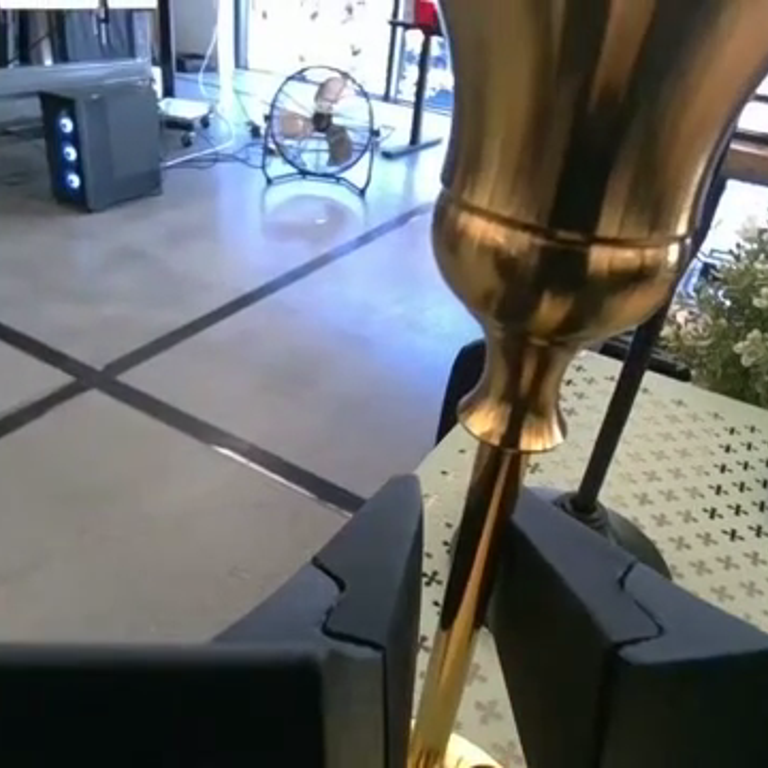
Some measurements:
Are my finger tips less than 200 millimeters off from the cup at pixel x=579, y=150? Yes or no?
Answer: yes
